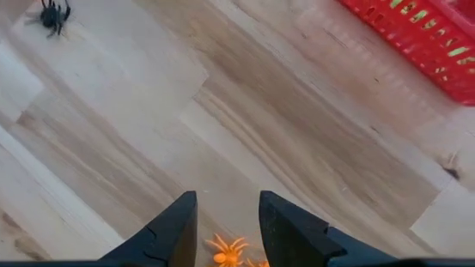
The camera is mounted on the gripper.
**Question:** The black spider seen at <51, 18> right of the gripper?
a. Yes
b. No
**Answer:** b

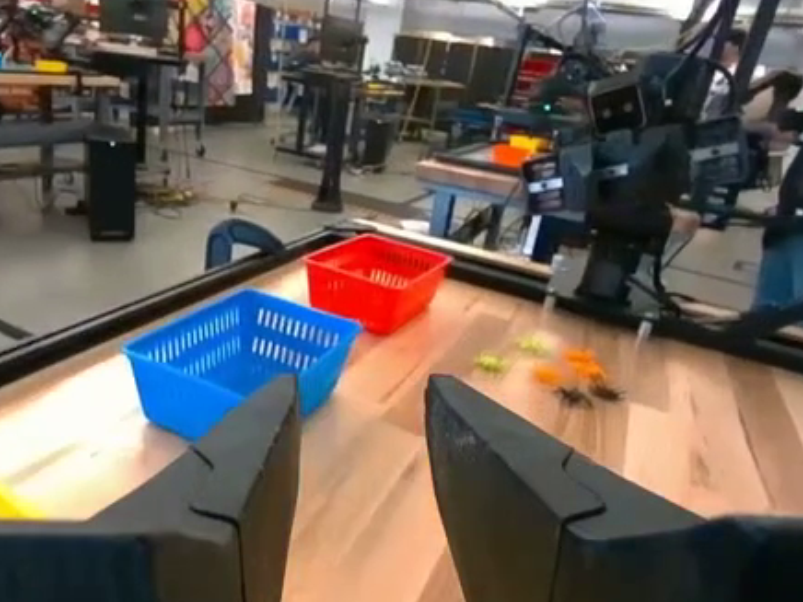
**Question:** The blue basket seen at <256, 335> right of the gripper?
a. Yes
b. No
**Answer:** b

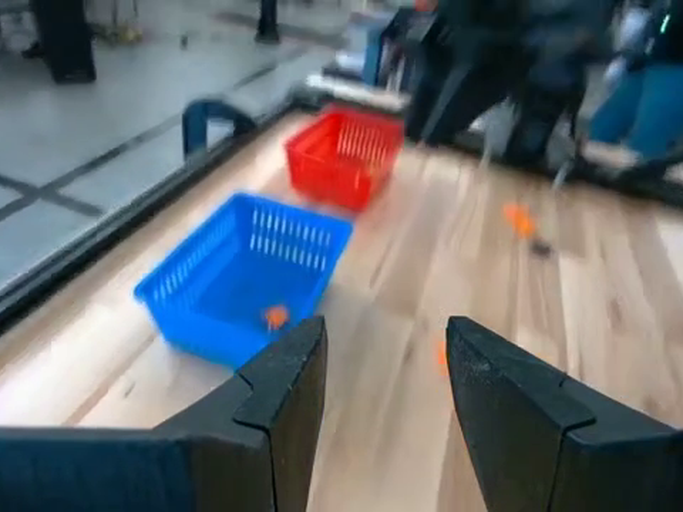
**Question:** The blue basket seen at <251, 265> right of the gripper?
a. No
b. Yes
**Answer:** a

